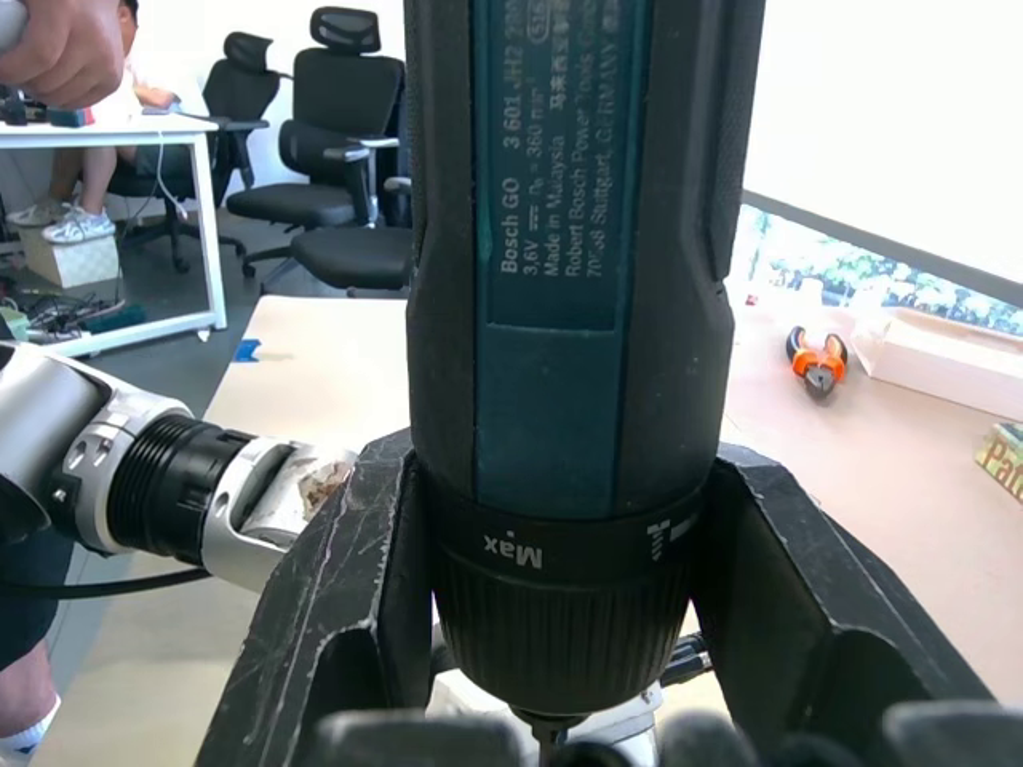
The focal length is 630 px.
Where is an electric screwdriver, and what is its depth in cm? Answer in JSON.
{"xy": [581, 144], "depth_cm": 5.8}
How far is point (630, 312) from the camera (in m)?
0.061
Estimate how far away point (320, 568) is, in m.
0.061
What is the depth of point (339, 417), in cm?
45.7
